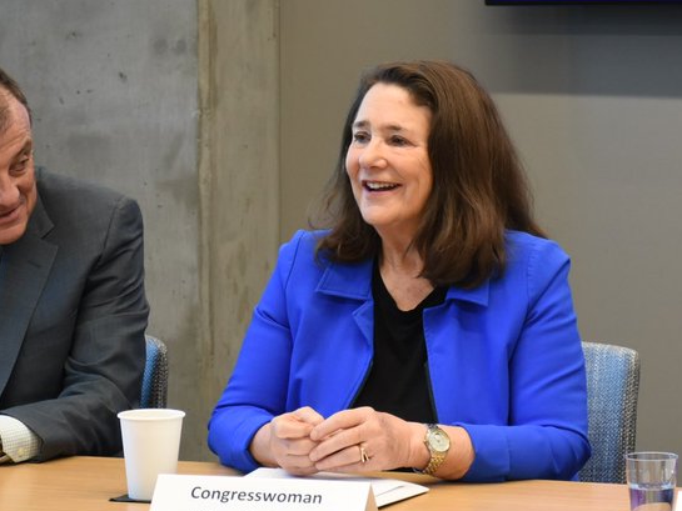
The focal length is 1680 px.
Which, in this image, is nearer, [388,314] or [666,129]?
[388,314]

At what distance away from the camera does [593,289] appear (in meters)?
4.79

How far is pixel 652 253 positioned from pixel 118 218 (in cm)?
207

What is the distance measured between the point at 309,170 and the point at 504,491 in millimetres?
2712

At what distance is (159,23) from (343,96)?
590mm

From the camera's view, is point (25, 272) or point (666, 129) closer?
point (25, 272)

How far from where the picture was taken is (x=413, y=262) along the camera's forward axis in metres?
2.86

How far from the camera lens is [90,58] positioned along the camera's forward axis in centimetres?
489

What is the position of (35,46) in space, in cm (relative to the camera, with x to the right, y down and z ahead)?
(-89, -61, 495)

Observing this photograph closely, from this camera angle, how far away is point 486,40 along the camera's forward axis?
4817 millimetres

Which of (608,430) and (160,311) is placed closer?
(608,430)

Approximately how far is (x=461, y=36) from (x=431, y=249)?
2.15 meters

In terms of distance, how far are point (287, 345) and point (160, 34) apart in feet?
6.97

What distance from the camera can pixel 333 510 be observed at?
2197 mm

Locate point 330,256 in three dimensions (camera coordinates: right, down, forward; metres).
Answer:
(-0.02, 0.00, 2.87)

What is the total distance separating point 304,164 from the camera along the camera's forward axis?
5105 millimetres

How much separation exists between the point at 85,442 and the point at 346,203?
0.60 meters

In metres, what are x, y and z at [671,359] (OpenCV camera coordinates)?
(0.93, 0.29, 4.71)

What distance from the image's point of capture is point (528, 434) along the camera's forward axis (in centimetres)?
258

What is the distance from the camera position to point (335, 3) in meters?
4.98

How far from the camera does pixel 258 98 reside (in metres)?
5.00
